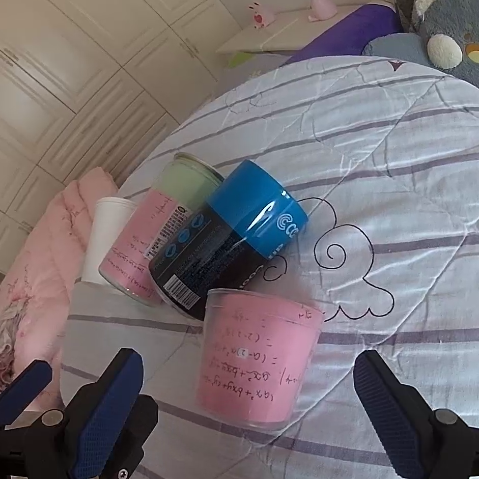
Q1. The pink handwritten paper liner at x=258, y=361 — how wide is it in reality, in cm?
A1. 5.7 cm

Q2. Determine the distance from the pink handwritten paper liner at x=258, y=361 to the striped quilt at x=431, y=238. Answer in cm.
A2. 13.2 cm

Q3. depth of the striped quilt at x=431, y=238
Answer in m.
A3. 0.175 m

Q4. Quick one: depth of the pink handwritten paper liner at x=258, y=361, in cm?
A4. 15.1 cm

